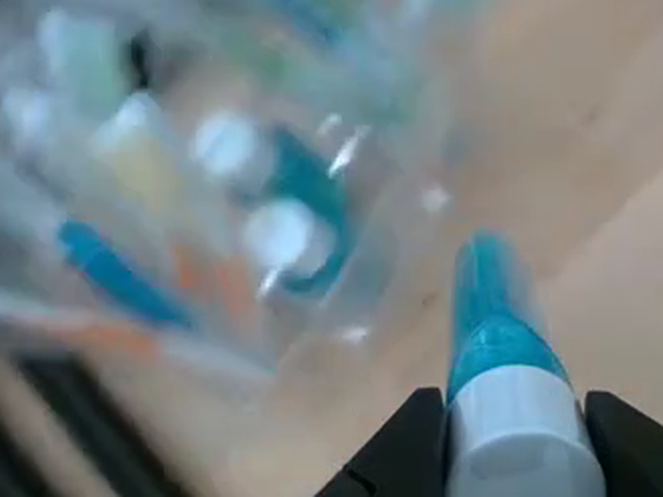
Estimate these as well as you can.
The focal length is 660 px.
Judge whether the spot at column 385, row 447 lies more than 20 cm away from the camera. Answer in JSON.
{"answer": false}

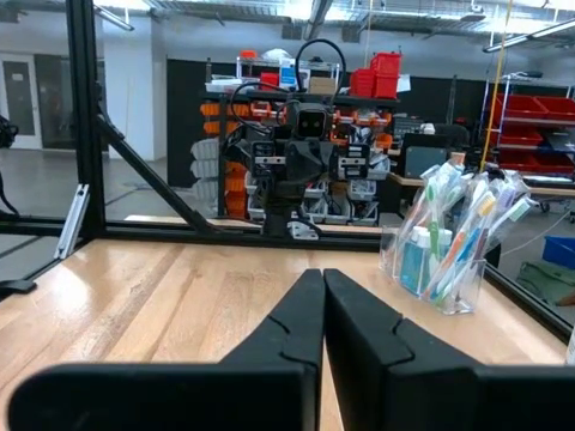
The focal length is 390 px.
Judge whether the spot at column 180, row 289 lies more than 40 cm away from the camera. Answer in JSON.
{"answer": true}

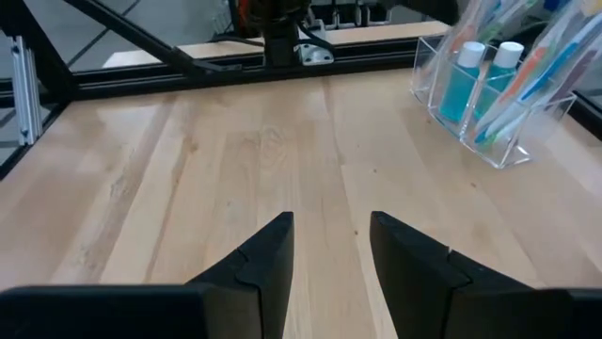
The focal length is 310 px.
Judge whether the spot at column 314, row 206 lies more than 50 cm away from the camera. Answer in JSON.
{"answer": false}

